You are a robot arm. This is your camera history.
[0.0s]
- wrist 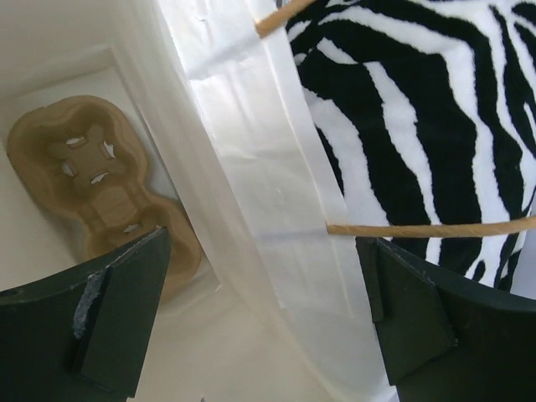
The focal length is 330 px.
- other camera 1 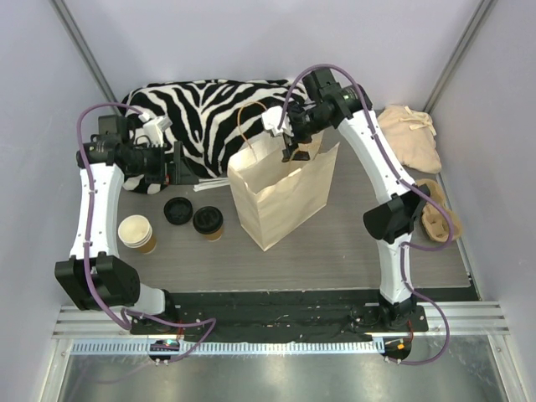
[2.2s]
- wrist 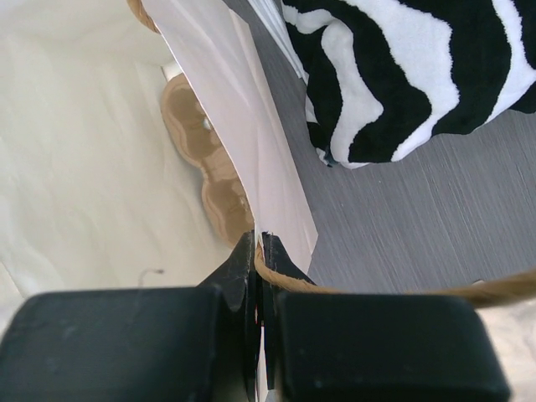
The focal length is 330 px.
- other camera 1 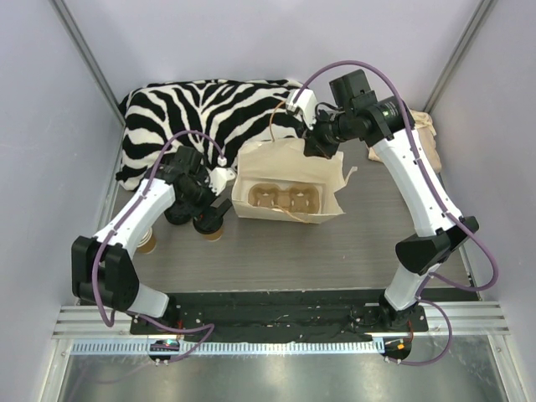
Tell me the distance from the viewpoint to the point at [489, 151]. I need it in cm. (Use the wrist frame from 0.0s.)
about 31.7 centimeters
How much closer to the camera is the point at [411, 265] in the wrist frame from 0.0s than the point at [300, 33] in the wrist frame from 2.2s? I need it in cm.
28.0 centimeters
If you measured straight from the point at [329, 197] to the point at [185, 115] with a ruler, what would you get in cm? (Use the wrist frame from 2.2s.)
about 23.5 centimeters
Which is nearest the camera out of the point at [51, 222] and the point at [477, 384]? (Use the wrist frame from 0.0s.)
the point at [477, 384]
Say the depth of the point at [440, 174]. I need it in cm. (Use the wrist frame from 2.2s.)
about 47.8 centimeters
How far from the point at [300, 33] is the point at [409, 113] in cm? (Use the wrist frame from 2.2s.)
about 15.7 centimeters
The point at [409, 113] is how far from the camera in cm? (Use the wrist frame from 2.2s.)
about 34.4 centimeters
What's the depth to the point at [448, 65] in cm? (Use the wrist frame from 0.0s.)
about 29.5 centimeters
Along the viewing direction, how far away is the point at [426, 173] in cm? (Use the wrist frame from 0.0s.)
about 30.5 centimeters
